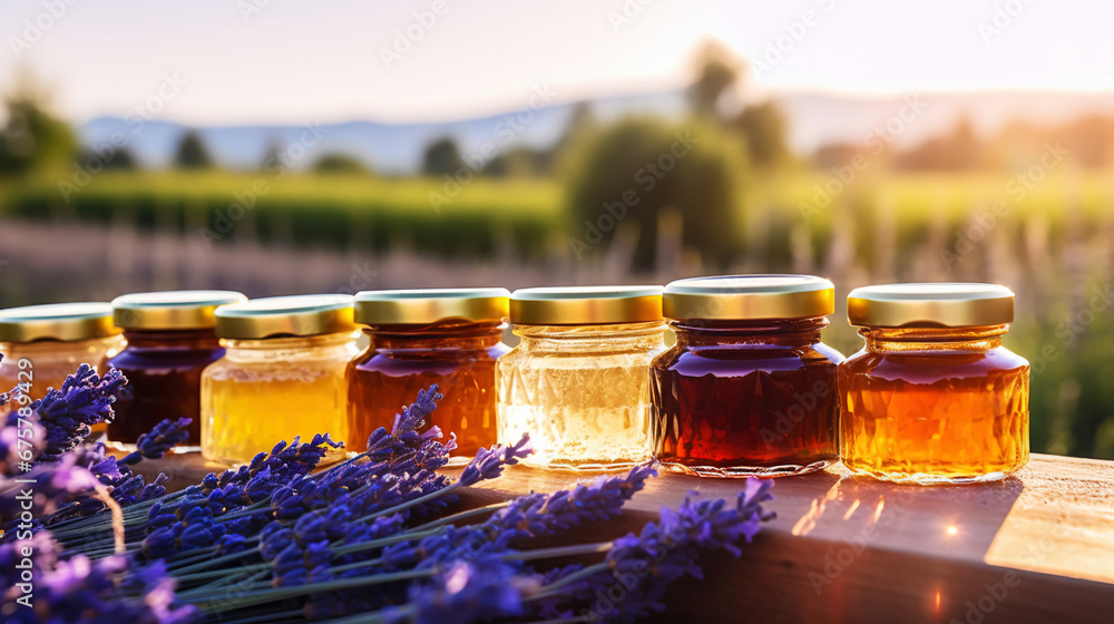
A gripper closing on the glass honey jar at pixel x=935, y=386 needs an opening of about three inches.
The gold metal lid at pixel x=749, y=298 has a depth from the camera of nineteen inches.
